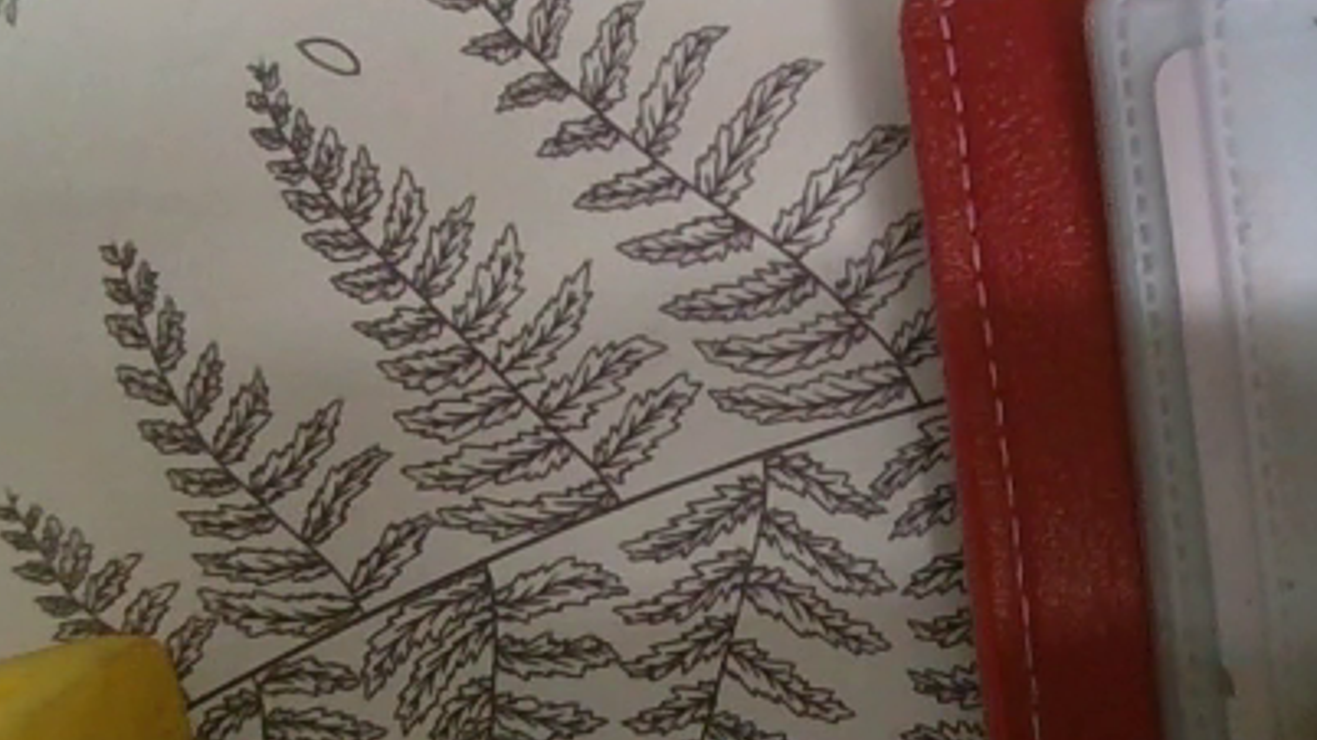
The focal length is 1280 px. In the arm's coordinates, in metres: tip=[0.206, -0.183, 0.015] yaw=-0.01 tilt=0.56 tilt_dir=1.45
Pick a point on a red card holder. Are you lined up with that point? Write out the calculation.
Red card holder: at (994, 21)
Going straight down, the gripper lands at: (810, 669)
Gap right in the picture ≈ 0.014 m
Gap up in the picture ≈ 0.049 m
Picture right, in the arm's axes = (cos(yaw), sin(yaw)) = (cos(-0.01), sin(-0.01)) = (1.000, -0.010)
Picture up, in the arm's axes = (-sin(yaw), cos(yaw)) = (0.010, 1.000)
Move = gap right × picture right + gap up × picture up = 0.014 × (1.000, -0.010) + 0.049 × (0.010, 1.000) = (0.014, 0.049) m
New position = tip + move = (0.206, -0.183) + (0.014, 0.049) = (0.220, -0.134) m
Distance to move = √(0.014² + 0.049²) = 0.051 m
Lined up (within 0.02 m)? 0.051 ≥ 0.02, so no
